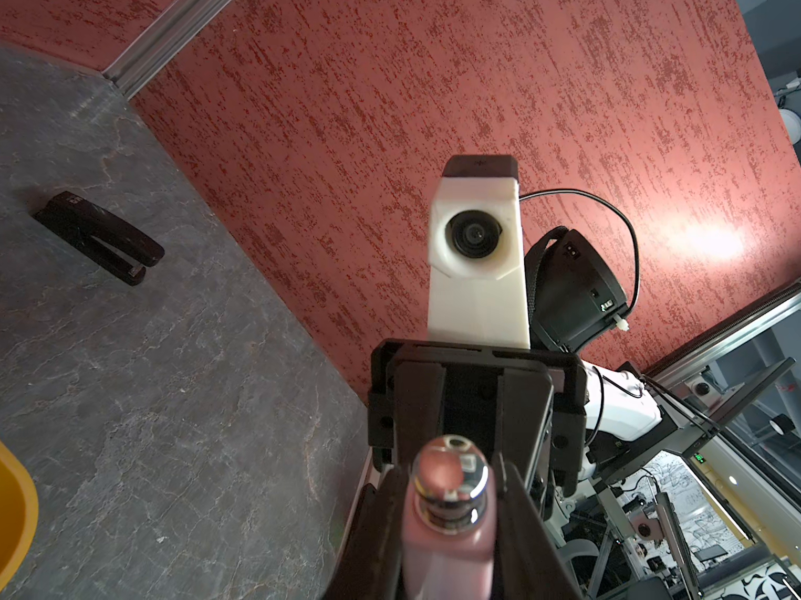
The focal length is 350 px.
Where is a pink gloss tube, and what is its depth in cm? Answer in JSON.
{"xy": [448, 522], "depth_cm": 7.0}
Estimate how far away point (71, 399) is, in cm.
30.7
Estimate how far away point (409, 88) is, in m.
0.64
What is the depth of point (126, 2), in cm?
53.0
